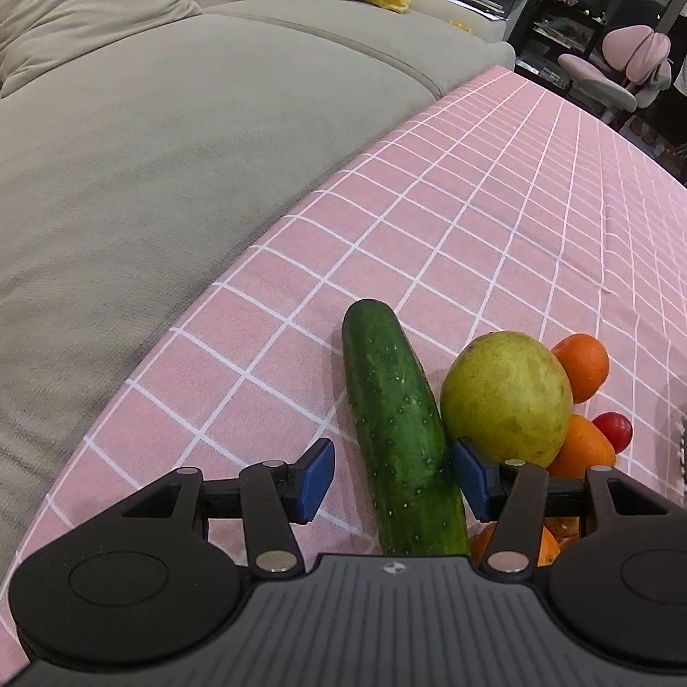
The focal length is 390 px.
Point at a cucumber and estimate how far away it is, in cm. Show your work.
Pixel: (402, 438)
Edge pixels: (357, 439), (440, 421)
Size in pixels = √((440 − 357)² + (439 − 421)²) = 85 px
Physical size ≈ 3.7 cm
Depth = focal length × physical size ÷ size in pixels = 390 × 3.7 ÷ 85 = 17.0 cm
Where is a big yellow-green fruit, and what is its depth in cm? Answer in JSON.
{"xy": [506, 397], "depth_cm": 15.6}
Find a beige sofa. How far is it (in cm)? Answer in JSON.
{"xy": [127, 158], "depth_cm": 23.4}
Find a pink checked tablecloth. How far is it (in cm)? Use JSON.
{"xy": [497, 222], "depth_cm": 31.9}
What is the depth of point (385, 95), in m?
0.442
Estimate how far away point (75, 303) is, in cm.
18.0
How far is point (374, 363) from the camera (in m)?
0.174
